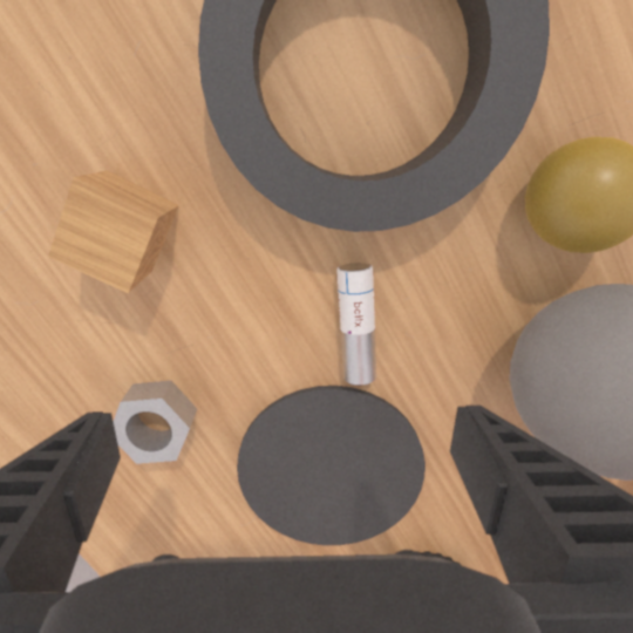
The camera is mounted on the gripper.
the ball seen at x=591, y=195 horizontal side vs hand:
Right
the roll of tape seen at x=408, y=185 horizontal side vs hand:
Right
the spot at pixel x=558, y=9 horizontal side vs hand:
Right
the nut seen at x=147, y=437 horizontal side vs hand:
Left
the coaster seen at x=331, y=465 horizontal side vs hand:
Right
